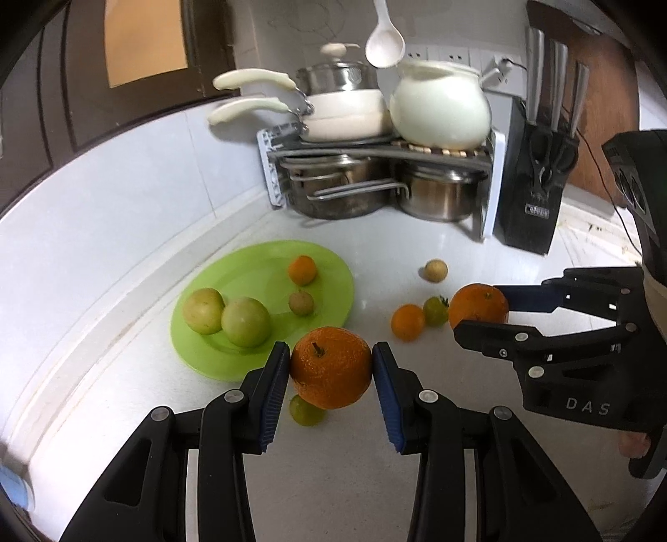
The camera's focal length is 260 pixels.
<question>In a copy of this image mirrored top-to-bottom, is the white kettle to the left or right of the small brownish fruit @ <301, 303>? Return JSON.</question>
<answer>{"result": "right"}</answer>
<question>To reach the green tomato @ <435, 310> from the image centre, should the gripper move away from or towards the image's right edge? Return JSON.</question>
<answer>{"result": "towards"}</answer>
<question>From the camera's view, is it untrue that the green tomato @ <435, 310> is not to the right of the small green fruit @ <306, 410>? Return JSON.</question>
<answer>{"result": "yes"}</answer>
<question>Printed on a clear overhead transparency and flipped over, which side of the small green fruit @ <306, 410> would the black knife block @ <537, 183> show up on, left or right? Return JSON.</question>
<answer>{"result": "left"}</answer>
<question>For someone looking through this camera's viewfinder, is the white kettle on their right or left? Return JSON.</question>
<answer>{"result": "right"}</answer>
